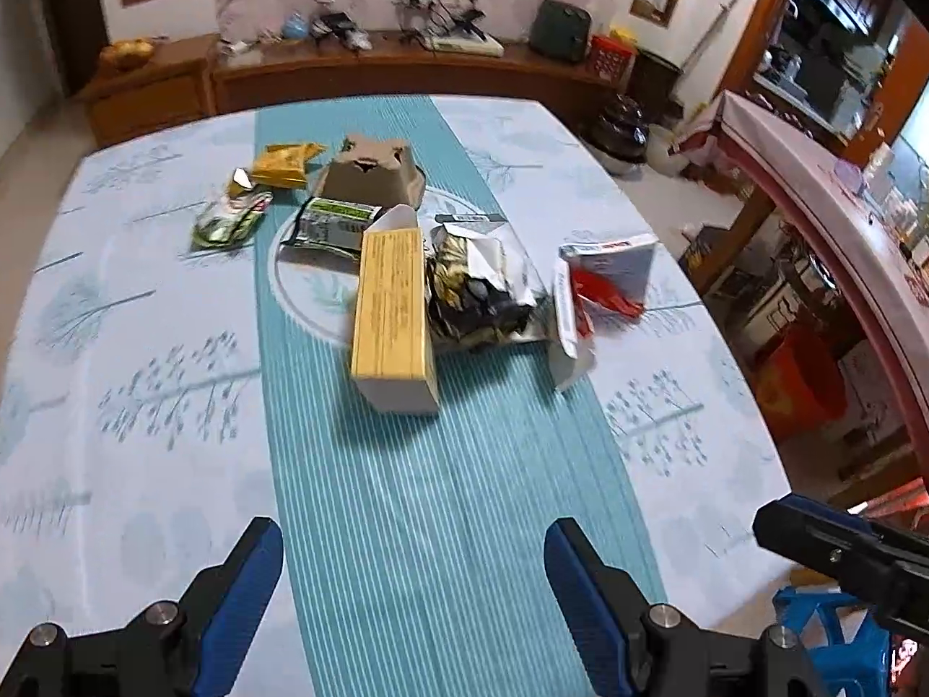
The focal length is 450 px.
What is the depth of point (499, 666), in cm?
21.6
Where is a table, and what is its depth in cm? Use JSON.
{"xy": [136, 472], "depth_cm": 24.2}
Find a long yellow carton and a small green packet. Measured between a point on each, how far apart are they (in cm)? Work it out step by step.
Long yellow carton: at (393, 313), depth ~ 24.9 cm
Small green packet: at (227, 223), depth ~ 33.4 cm
Gap in the image plane ~ 18.0 cm
Depth gap = 33.4 - 24.9 = 8.5 cm
Straight-line distance = sqrt(gap in the image plane**2 + depth gap**2) = sqrt(18.0**2 + 8.5**2) = 19.9 cm
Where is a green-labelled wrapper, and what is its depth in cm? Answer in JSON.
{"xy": [331, 223], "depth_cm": 32.5}
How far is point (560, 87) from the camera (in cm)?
144.7
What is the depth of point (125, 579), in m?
0.213
